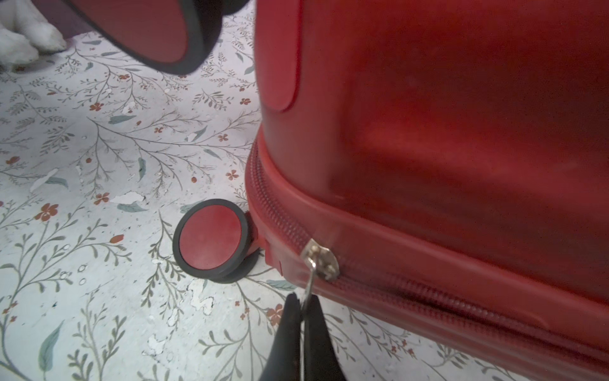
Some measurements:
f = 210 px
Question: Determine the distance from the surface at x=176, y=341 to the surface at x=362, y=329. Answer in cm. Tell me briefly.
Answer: 14.4 cm or so.

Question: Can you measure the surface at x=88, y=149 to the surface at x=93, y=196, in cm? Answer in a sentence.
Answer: It's about 7.5 cm.

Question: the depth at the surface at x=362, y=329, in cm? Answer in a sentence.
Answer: It's 17.2 cm away.

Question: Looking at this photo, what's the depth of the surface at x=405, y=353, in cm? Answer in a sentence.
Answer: I'd say 16.4 cm.

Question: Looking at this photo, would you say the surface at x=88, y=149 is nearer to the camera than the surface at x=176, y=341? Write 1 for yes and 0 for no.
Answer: 0

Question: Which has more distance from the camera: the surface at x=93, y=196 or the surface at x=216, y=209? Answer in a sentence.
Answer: I'd go with the surface at x=93, y=196.

